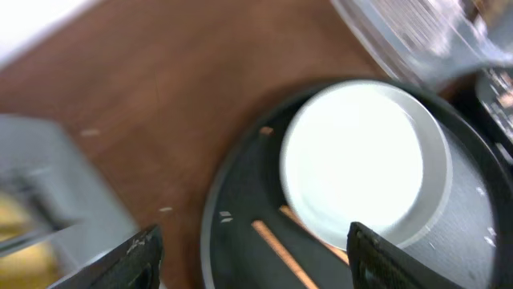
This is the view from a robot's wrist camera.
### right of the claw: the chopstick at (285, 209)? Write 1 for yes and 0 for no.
1

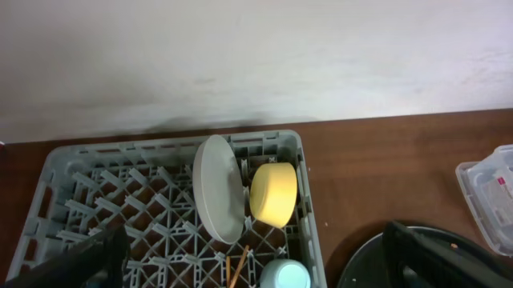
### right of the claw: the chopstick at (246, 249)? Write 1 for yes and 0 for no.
0

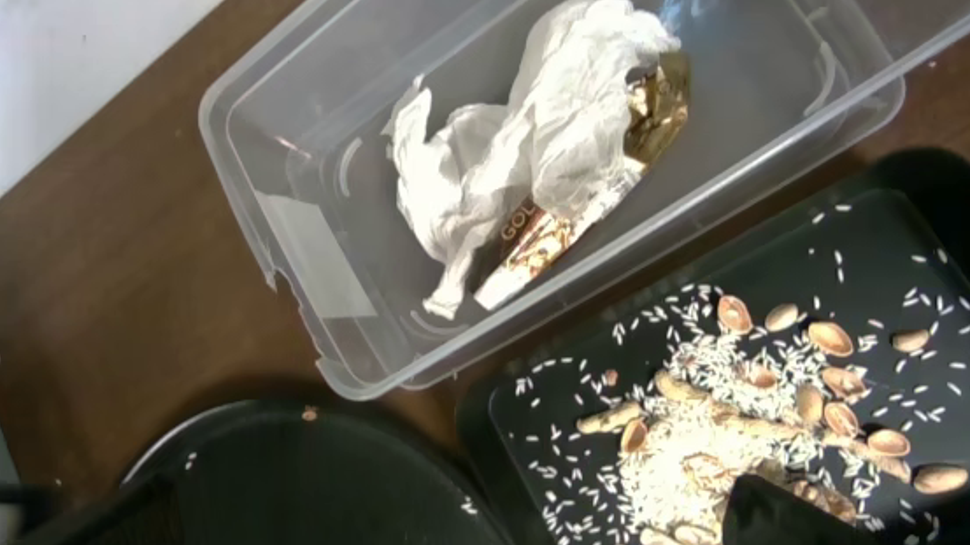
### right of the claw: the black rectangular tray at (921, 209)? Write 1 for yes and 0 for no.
1

